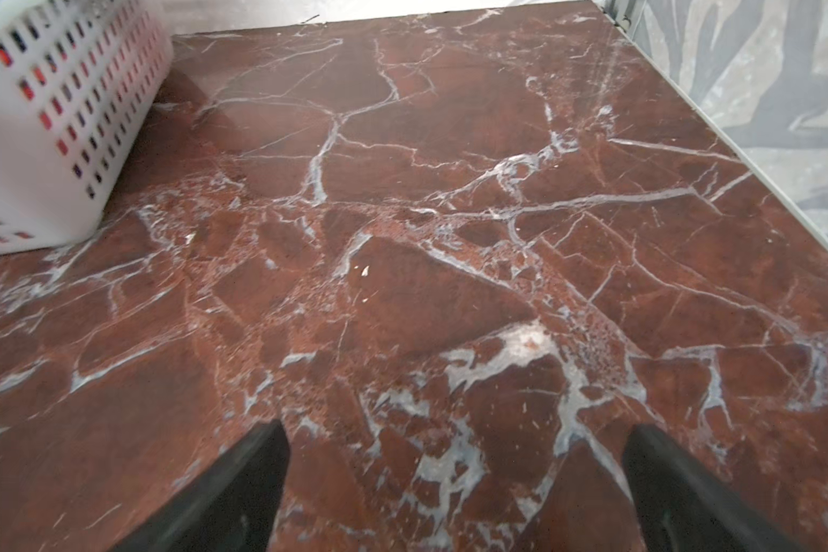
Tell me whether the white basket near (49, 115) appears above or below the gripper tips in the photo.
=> above
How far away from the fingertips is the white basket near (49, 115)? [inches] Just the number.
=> 8.7
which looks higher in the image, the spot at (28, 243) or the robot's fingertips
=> the spot at (28, 243)
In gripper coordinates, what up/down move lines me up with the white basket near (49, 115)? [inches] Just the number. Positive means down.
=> -2.3
